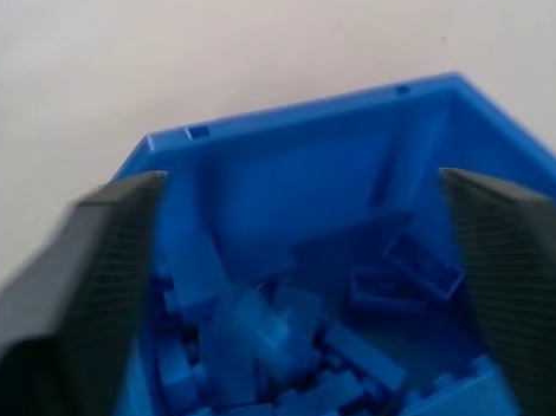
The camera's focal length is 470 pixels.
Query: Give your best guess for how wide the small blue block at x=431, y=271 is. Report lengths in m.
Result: 0.017 meters.
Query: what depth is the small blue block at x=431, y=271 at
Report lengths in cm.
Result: 20.6 centimeters.
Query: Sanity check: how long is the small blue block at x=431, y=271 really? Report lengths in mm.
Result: 33 millimeters.
